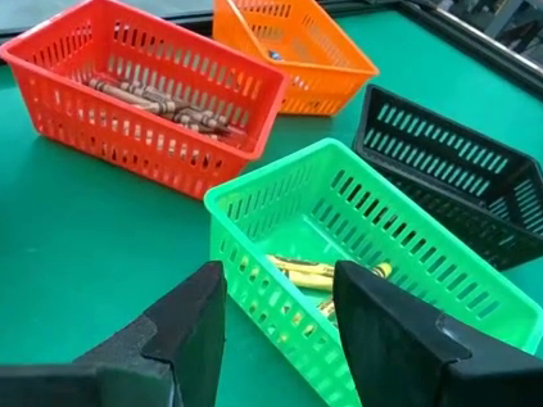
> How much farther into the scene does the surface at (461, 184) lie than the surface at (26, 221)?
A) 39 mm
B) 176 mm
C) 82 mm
B)
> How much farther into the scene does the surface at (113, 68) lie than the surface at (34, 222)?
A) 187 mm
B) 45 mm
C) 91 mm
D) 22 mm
C)
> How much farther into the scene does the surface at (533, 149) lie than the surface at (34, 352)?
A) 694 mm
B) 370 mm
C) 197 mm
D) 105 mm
B)
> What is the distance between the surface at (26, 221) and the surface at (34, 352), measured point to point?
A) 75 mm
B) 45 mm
A)
